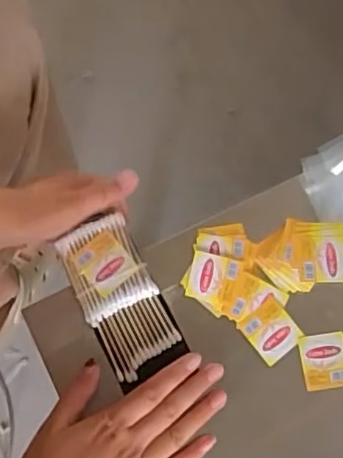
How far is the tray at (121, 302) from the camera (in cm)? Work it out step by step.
Edges: (82, 222), (158, 371)
True span ≈ 13.8 cm
Apparent span = √((158 - 82)² + (371 - 222)²) = 167 px
Focal length ≈ 570 px
Depth = focal length × true span / apparent span = 570 × 13.8 / 167 = 47.1 cm
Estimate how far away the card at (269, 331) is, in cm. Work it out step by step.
Edges: (253, 311), (287, 352)
True span ≈ 4.5 cm
Apparent span = √((287 - 253)² + (352 - 311)²) = 53 px
Depth = focal length × true span / apparent span = 570 × 4.5 / 53 = 48.4 cm
